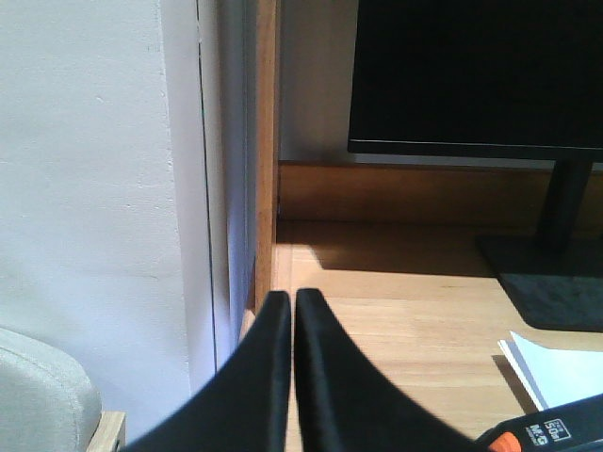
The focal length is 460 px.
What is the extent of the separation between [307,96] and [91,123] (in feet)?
1.034

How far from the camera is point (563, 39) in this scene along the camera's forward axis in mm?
384

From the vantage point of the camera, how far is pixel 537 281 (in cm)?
50.6

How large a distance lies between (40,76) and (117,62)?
6.0cm

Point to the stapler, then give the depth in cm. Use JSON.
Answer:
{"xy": [551, 436], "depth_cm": 26.9}

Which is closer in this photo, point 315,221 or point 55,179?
point 55,179

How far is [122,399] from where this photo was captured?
1.587ft

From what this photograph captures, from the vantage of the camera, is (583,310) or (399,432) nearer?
(399,432)

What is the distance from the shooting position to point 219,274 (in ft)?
1.729

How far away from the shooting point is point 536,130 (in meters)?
0.412

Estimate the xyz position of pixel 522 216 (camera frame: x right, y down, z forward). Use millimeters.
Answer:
(315, 15, 631)

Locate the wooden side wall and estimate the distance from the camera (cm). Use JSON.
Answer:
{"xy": [266, 152], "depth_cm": 37.2}

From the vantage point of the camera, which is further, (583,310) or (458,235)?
(458,235)

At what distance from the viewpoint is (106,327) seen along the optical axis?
0.446m

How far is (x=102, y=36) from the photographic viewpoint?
33.7 centimetres

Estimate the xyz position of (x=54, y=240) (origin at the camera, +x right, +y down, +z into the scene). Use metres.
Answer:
(-0.206, 0.031, 0.408)

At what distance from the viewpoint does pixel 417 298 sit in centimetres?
48.5

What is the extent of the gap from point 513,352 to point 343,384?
36.0 centimetres
